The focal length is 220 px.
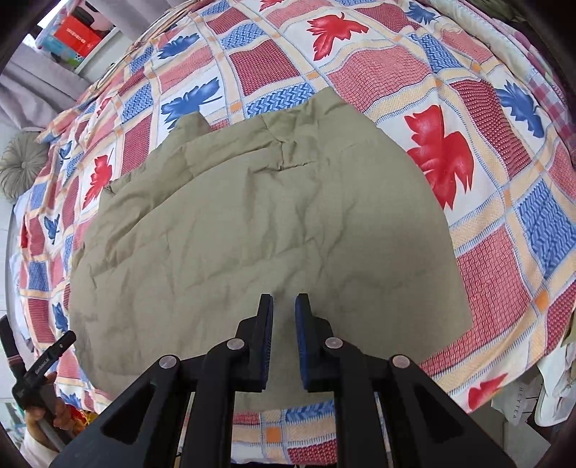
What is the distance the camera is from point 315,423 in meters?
0.158

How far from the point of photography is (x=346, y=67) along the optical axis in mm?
225

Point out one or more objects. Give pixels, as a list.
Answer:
- shelf (103, 54)

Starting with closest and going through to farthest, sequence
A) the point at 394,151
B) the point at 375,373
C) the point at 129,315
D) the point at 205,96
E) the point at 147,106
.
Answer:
the point at 375,373 → the point at 394,151 → the point at 129,315 → the point at 205,96 → the point at 147,106

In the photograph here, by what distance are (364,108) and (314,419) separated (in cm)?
33.7

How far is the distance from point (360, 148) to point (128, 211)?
24.8 cm

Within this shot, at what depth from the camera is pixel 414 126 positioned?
18.5 centimetres

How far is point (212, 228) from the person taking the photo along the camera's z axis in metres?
0.168

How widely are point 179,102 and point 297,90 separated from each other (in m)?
0.237

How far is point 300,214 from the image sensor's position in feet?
0.508

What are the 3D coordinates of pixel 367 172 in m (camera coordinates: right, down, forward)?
(0.063, -0.055, 0.151)

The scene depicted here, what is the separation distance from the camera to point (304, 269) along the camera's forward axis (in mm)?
147

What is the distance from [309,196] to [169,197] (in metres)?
0.138

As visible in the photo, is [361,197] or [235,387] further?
[361,197]

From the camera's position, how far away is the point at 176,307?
0.162 meters

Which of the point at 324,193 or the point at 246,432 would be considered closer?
the point at 324,193

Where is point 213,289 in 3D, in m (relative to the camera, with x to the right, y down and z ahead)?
(-0.051, 0.032, 0.158)

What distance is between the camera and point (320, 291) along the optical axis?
14.1 cm
